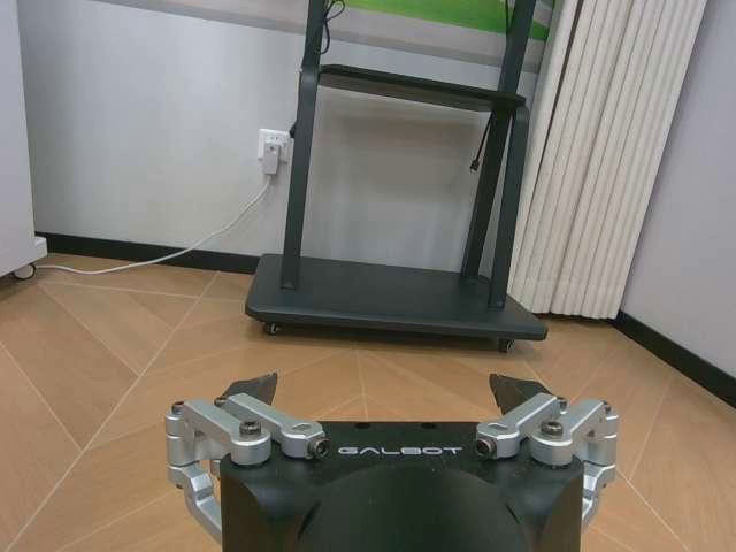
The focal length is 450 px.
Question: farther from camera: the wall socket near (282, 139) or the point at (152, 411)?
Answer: the wall socket near (282, 139)

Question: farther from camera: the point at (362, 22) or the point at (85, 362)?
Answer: the point at (362, 22)

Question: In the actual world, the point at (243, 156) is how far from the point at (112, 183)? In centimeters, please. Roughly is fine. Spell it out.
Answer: thirty-eight centimetres

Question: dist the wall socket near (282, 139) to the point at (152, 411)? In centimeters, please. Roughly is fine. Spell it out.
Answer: eighty-four centimetres

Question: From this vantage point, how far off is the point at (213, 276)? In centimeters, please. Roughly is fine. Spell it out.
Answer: one hundred thirty-four centimetres

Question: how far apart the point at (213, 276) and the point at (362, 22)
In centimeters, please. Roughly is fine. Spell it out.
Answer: eighty-three centimetres

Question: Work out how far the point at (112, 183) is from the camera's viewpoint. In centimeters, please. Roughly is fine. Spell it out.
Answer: one hundred twenty-nine centimetres

